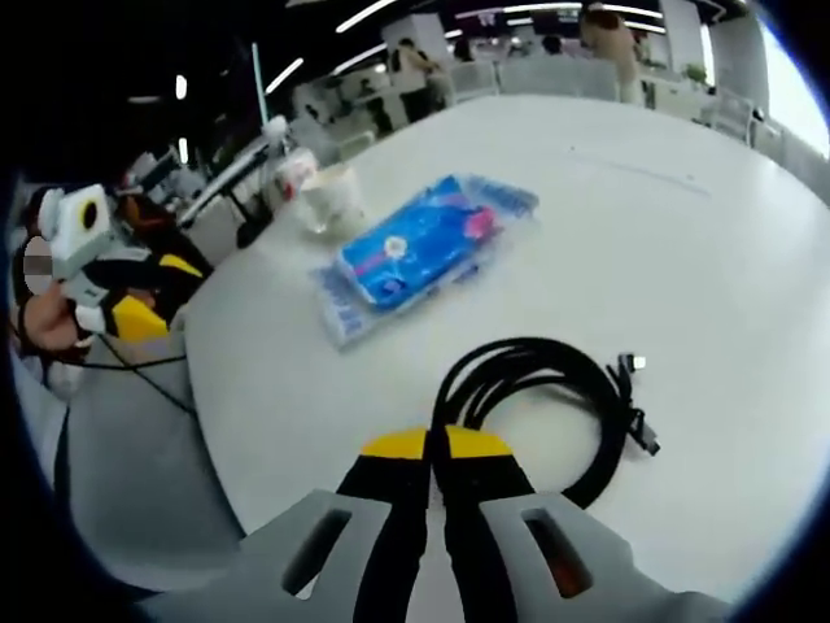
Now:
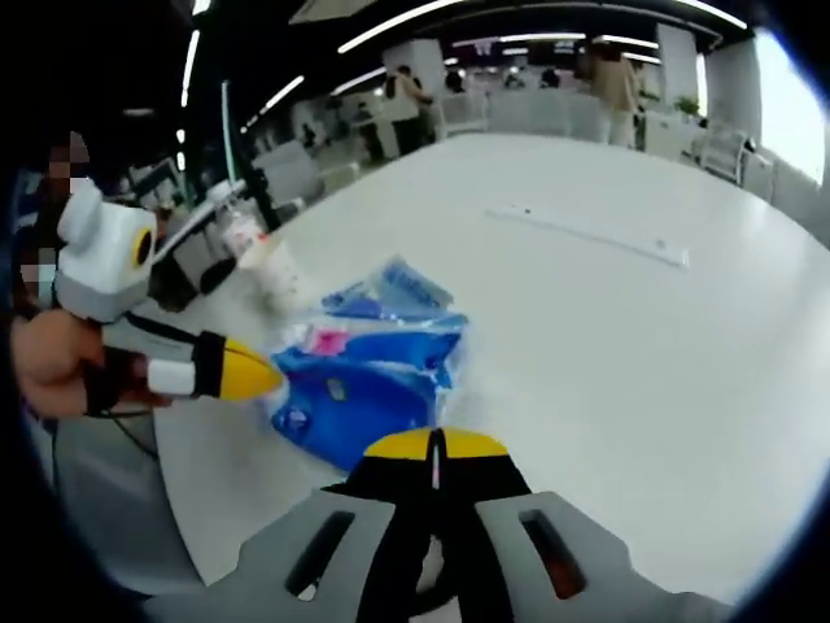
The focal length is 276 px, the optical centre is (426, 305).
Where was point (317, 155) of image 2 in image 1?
[327, 128]
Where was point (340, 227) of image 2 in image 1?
[388, 169]
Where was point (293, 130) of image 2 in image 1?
[296, 111]
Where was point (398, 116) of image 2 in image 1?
[405, 88]
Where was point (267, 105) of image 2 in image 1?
[269, 89]
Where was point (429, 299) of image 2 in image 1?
[517, 201]
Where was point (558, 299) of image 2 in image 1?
[620, 206]
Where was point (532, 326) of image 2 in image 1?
[607, 224]
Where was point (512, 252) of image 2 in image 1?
[570, 175]
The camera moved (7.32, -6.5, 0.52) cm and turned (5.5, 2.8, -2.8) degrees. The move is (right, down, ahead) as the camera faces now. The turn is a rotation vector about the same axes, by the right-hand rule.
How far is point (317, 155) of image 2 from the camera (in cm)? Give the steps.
Same point in image 1: (327, 128)
Lens distortion: too large to triangulate
Depth ≈ 337.9 cm
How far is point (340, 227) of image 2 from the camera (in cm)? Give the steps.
Same point in image 1: (388, 169)
Lens distortion: too large to triangulate
Depth ≈ 46.4 cm
